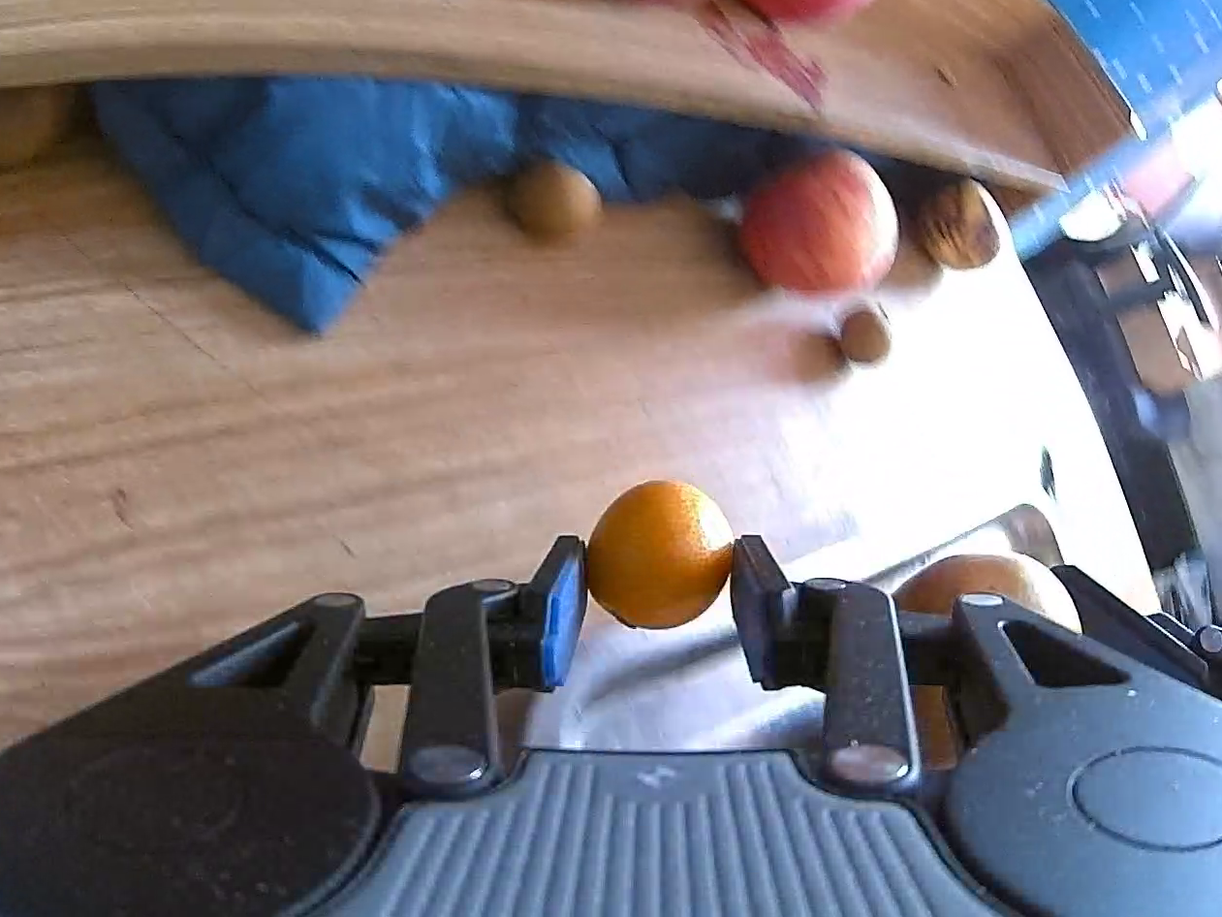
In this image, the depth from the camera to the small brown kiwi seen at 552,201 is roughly 24.1 cm.
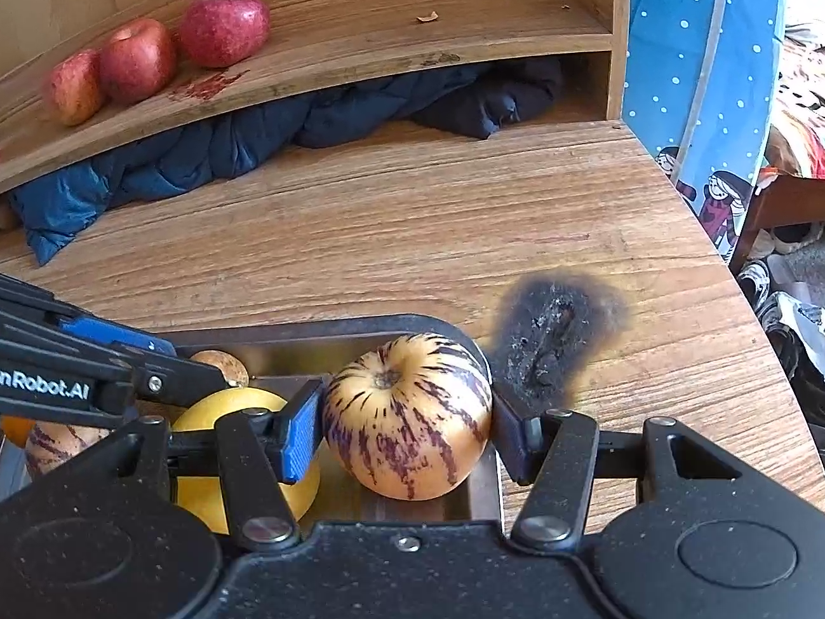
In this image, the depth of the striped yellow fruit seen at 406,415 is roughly 11.2 cm.
